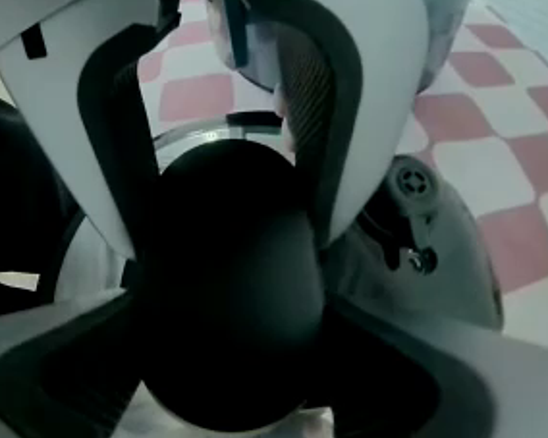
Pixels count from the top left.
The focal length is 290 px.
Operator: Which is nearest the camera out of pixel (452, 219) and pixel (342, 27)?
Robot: pixel (342, 27)
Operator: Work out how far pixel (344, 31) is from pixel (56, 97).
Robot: 8.8 cm
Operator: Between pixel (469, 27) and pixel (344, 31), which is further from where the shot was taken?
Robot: pixel (469, 27)
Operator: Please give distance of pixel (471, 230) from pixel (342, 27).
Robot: 11.9 cm
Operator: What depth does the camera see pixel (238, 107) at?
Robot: 27.2 cm
